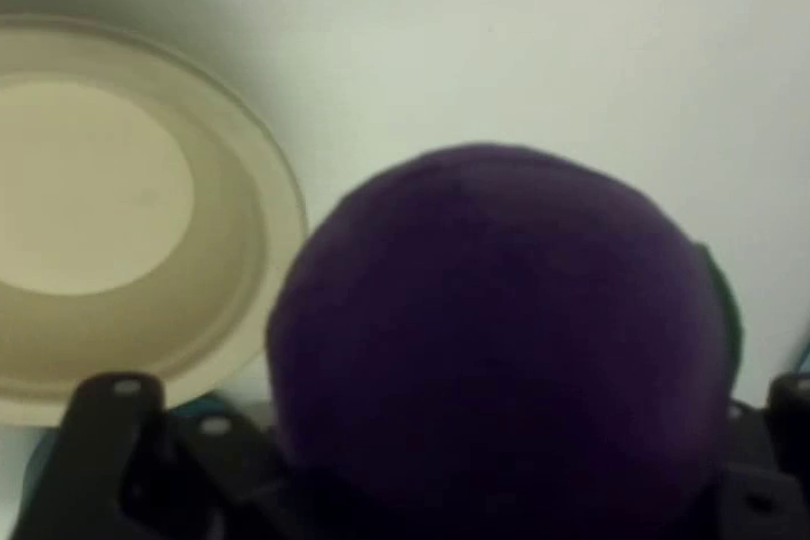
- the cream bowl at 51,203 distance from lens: 290 millimeters.
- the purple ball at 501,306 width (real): 55 millimeters.
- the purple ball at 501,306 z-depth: 94 millimeters.
